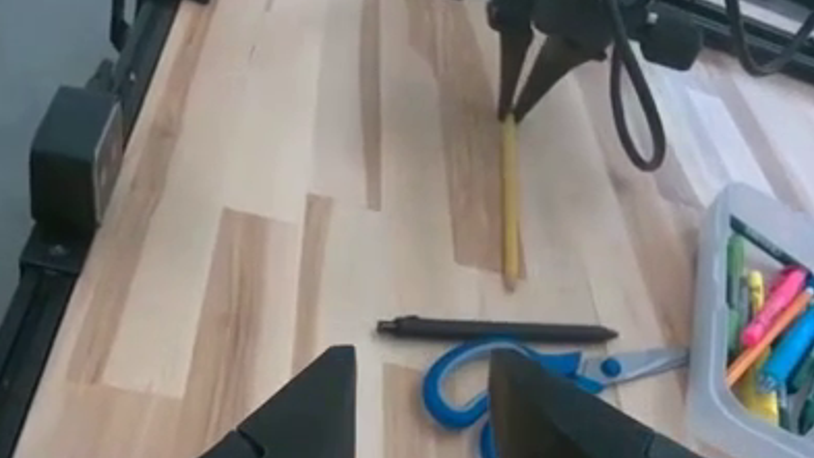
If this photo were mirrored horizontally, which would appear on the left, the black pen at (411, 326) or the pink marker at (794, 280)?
the pink marker

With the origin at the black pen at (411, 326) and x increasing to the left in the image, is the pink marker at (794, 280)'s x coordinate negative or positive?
negative

